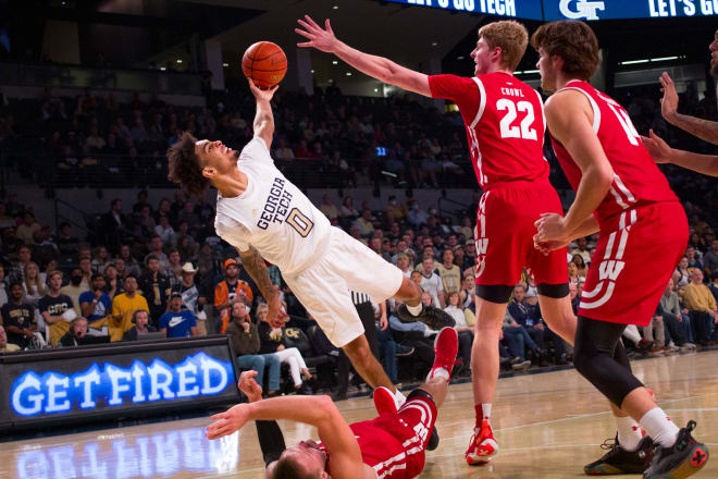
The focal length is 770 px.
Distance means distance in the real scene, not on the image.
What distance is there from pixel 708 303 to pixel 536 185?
11.7 m

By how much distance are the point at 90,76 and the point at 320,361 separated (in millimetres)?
11974

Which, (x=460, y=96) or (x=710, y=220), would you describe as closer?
(x=460, y=96)

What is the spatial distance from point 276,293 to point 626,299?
98.8 inches

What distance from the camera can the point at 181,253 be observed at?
521 inches

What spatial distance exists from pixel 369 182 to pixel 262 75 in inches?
583

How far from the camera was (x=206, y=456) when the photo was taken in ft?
17.5

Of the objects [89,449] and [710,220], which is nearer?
[89,449]

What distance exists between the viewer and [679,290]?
14.7 metres

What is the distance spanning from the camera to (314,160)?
19.4 m

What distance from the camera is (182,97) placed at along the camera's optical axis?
805 inches

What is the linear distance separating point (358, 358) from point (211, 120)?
1491 centimetres

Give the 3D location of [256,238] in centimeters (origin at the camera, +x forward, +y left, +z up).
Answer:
(482, 65, 0)

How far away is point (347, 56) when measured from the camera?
14.0 feet

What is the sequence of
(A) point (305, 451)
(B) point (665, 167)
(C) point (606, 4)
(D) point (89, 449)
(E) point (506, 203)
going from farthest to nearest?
1. (B) point (665, 167)
2. (C) point (606, 4)
3. (D) point (89, 449)
4. (E) point (506, 203)
5. (A) point (305, 451)

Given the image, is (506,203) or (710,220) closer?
(506,203)

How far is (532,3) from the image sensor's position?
20.7 m

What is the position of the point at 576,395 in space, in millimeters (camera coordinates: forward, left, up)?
(7406, -2093, -1506)

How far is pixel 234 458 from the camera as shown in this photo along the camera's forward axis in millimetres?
5070

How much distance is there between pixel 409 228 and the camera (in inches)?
706

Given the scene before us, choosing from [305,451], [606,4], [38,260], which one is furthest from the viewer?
[606,4]

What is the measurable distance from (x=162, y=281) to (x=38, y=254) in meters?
2.76

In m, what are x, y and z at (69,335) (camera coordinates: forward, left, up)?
(9.47, 3.57, -1.19)
